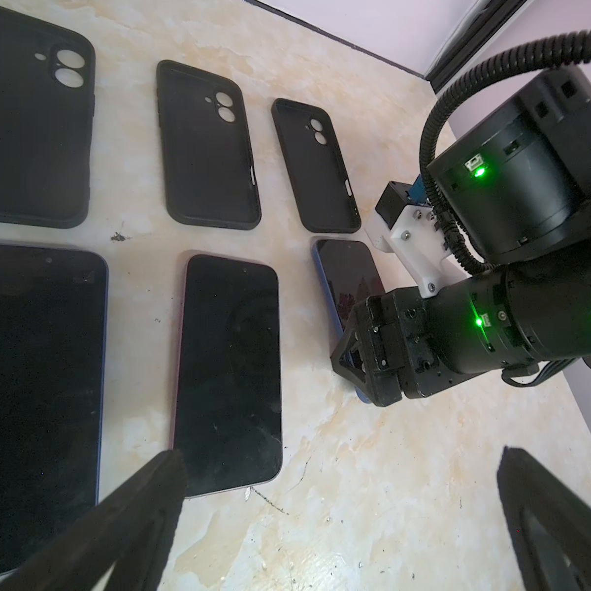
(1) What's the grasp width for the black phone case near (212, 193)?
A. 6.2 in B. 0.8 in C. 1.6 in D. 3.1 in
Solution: D
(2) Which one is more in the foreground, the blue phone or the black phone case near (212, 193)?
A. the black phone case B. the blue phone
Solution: A
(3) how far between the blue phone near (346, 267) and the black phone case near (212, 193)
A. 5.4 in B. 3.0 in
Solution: A
